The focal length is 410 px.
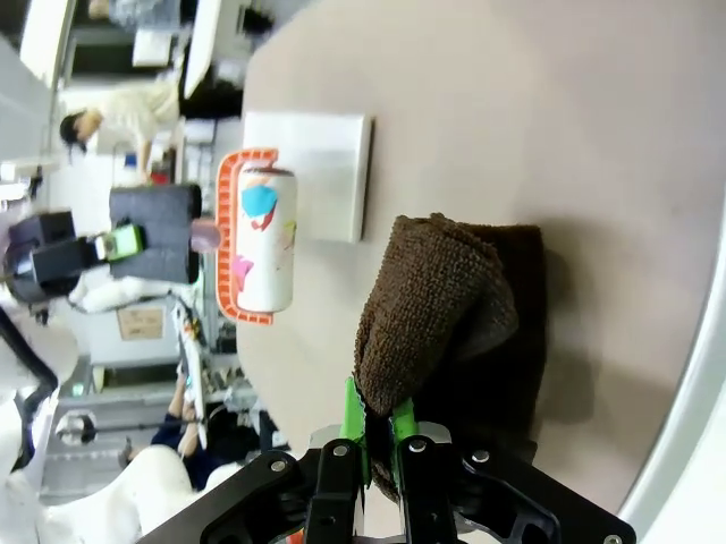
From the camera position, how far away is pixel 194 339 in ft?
7.134

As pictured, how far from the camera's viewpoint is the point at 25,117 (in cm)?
327.0

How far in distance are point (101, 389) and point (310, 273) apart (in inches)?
249.74

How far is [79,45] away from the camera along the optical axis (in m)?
4.233

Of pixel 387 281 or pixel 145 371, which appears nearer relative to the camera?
pixel 387 281

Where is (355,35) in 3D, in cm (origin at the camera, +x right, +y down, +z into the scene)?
(-0.8, -24.0, 35.8)

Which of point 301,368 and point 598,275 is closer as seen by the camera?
point 598,275

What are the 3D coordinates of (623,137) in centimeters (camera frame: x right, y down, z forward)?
(12.2, -6.7, 16.0)

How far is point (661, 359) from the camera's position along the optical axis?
151 millimetres

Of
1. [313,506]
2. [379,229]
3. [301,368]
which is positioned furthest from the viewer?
[301,368]

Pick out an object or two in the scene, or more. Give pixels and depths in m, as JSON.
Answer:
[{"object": "cloth", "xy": [438, 313], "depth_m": 0.123}]

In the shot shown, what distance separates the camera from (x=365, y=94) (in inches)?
13.80

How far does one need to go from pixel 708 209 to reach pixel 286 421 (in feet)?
1.889

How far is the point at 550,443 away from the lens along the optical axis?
205 mm

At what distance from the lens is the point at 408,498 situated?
8.3cm

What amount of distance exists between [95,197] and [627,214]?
5.979 meters

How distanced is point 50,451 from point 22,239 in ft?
15.446

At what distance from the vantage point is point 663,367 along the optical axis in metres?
0.151
